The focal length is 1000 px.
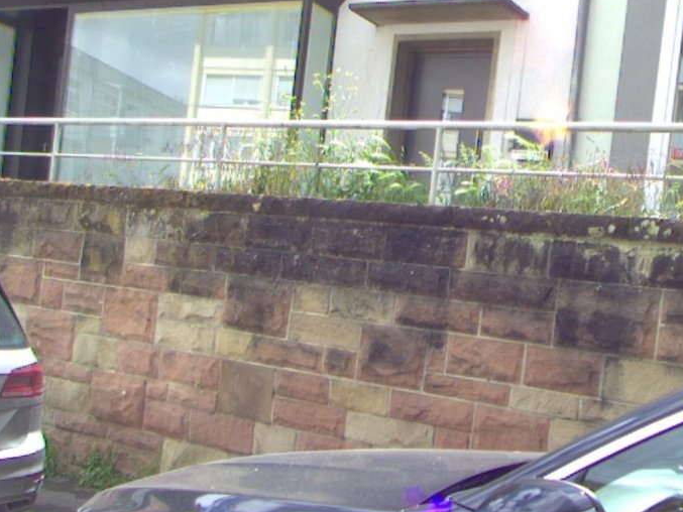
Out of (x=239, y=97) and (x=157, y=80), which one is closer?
(x=239, y=97)

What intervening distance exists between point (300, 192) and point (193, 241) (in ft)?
2.37

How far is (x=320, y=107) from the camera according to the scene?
10721mm

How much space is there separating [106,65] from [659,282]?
30.5 ft

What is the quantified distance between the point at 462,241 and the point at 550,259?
484 millimetres

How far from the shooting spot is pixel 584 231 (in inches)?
179

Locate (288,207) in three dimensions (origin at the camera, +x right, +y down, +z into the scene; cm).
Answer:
(-28, -26, 566)

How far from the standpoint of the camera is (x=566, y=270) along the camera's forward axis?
15.0ft

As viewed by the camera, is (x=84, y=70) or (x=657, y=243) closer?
(x=657, y=243)

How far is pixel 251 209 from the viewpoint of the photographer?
5.80 m

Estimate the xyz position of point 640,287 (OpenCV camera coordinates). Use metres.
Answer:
(1.36, 0.14, 4.40)

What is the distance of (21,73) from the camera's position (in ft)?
44.1

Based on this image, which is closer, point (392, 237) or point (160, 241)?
point (392, 237)

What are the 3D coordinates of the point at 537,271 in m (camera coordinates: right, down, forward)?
(0.94, 0.07, 4.71)

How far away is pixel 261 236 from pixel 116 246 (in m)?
1.21

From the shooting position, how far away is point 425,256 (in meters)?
5.09

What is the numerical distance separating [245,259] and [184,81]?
6101 mm

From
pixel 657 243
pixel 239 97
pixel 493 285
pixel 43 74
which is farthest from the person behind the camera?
pixel 43 74

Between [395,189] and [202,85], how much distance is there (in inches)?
241

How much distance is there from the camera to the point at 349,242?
210 inches

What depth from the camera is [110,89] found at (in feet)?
40.7

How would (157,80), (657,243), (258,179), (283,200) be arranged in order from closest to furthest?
(657,243) → (283,200) → (258,179) → (157,80)

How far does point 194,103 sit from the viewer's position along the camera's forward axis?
11.3 m
